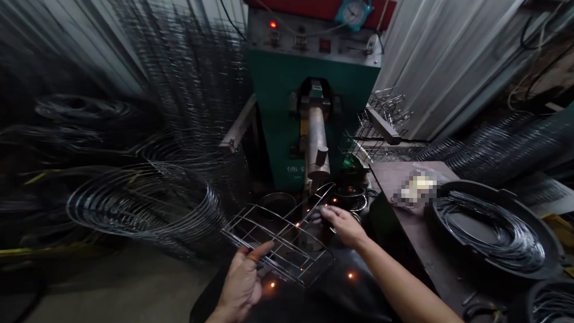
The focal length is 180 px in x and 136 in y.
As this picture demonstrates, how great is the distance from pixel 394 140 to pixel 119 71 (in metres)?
1.405

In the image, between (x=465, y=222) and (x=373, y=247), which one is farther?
(x=465, y=222)

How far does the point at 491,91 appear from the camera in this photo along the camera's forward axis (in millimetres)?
935

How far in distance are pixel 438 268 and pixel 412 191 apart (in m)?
0.314

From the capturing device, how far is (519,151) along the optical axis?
70.8 cm

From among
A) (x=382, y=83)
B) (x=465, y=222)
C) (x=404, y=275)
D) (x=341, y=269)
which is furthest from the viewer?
(x=382, y=83)

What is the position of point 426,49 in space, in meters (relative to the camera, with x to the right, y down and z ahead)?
(0.774, -0.848, 0.830)

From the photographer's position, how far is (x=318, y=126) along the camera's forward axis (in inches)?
16.26

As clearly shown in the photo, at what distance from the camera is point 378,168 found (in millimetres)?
744

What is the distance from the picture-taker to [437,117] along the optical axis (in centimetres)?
119.6

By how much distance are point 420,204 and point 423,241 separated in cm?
16.5

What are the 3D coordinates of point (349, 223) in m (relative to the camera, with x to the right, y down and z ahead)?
(0.126, 0.167, 0.341)

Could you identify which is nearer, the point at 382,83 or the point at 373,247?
the point at 373,247

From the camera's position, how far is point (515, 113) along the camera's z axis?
0.843 meters

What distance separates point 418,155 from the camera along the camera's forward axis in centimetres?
118.3

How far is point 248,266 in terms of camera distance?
307 mm

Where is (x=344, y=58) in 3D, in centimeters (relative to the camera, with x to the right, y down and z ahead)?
(15.4, -36.6, 45.1)

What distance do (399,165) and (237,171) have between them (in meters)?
0.731

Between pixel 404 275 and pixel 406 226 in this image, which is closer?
pixel 404 275

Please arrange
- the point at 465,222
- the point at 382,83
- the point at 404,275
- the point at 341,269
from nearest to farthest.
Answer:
the point at 404,275 → the point at 341,269 → the point at 465,222 → the point at 382,83

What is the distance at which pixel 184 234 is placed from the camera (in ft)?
1.999

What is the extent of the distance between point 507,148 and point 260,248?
53.89 inches

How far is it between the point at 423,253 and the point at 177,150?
3.239 ft
